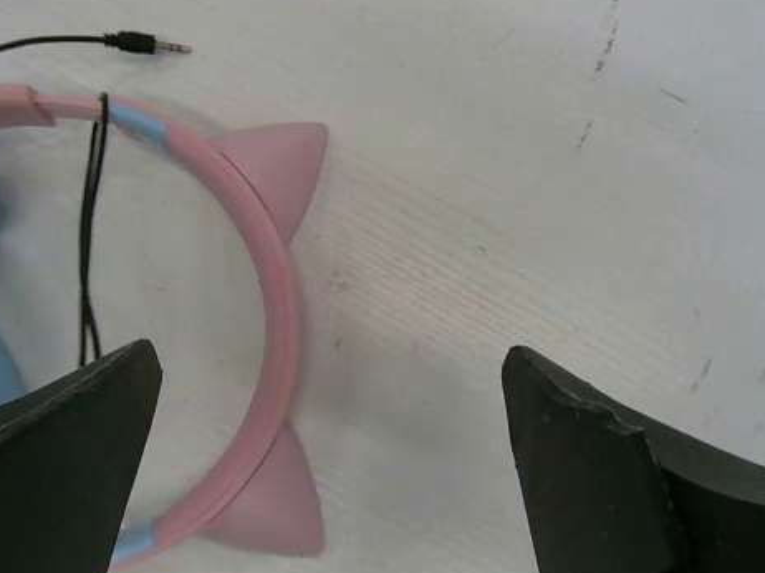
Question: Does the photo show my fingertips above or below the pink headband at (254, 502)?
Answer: above

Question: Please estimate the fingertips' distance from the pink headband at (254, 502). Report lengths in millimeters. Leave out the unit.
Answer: 133

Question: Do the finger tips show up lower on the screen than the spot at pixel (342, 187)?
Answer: yes

